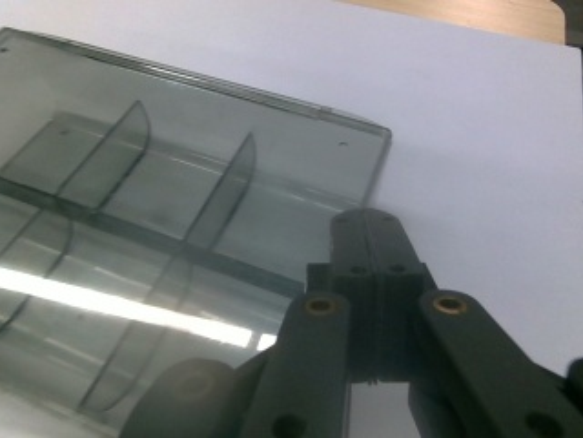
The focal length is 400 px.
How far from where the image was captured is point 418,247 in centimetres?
17.5

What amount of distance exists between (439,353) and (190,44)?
25.2cm

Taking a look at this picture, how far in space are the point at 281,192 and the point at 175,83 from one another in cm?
10.2

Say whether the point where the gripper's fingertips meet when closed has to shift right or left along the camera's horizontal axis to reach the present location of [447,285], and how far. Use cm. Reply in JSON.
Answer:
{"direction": "right", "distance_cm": 4.8}

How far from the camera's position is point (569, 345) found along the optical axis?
0.15m

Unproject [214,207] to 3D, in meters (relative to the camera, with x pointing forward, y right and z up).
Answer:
(0.191, -0.036, 0.006)

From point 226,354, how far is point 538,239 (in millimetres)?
146

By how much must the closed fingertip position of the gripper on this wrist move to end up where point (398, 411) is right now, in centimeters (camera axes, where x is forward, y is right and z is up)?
(3.0, 2.0, -6.4)

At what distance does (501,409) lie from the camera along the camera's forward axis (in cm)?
4.6

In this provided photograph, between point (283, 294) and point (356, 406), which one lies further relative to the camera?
point (283, 294)

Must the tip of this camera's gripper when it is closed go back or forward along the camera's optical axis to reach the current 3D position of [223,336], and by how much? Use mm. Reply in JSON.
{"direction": "forward", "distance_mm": 48}

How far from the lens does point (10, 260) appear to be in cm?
18.2

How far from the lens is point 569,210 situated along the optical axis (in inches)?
7.06

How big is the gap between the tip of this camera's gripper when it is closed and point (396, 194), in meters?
0.09

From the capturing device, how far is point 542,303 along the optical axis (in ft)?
0.52

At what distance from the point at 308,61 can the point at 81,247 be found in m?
0.16

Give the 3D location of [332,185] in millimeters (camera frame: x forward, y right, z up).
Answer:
(195, 21, 17)

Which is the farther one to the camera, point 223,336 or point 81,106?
point 81,106

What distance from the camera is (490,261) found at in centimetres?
16.9

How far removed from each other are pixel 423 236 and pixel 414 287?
10.8 cm

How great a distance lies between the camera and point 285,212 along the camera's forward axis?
188 millimetres

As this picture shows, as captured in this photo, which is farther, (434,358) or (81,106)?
(81,106)

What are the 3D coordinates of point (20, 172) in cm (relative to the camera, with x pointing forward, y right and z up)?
(20.8, -13.3, 2.3)

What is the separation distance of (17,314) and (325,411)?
0.546 feet

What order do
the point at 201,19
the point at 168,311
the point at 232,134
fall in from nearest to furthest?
the point at 168,311 → the point at 232,134 → the point at 201,19

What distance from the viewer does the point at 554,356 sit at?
14.7 centimetres

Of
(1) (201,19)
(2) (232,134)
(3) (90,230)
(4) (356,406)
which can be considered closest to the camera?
(4) (356,406)
